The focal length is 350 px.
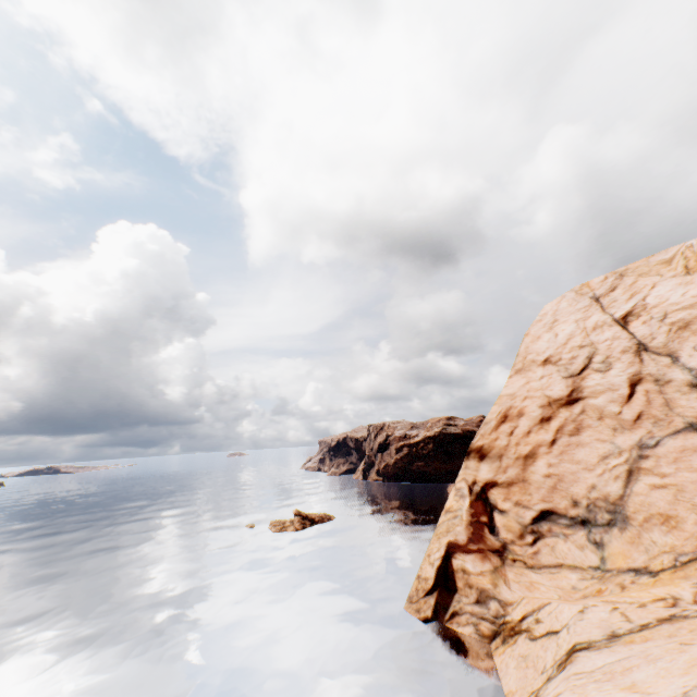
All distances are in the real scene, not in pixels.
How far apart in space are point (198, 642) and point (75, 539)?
43466 mm

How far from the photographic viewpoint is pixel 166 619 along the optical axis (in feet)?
88.6

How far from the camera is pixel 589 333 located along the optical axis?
3338 cm

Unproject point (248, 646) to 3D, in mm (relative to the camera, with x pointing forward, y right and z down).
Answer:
(22812, -6523, 19498)

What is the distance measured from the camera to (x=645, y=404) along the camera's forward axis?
2689 cm

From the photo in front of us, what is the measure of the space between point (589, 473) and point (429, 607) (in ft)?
52.8

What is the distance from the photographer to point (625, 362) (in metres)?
29.5

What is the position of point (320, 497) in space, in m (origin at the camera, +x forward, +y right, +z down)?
(75.31, -6.00, 32.13)

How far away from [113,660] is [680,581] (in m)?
34.1

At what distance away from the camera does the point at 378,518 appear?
5362cm

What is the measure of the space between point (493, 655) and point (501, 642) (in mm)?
823

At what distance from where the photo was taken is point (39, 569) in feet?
132

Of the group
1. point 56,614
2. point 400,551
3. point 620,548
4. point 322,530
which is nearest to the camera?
point 620,548

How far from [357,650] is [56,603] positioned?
28436 millimetres

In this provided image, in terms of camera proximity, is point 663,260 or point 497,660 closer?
point 497,660

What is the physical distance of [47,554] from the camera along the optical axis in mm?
45781

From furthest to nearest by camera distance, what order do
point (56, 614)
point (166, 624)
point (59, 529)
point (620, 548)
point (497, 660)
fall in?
point (59, 529) → point (56, 614) → point (166, 624) → point (620, 548) → point (497, 660)

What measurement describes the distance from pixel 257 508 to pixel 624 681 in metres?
65.8

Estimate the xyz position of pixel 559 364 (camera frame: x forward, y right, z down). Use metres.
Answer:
(34.59, 20.92, 1.57)

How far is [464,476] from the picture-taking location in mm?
34906

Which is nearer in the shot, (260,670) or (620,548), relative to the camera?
(260,670)

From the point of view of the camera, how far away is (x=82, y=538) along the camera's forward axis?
53.1 metres

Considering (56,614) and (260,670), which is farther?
(56,614)
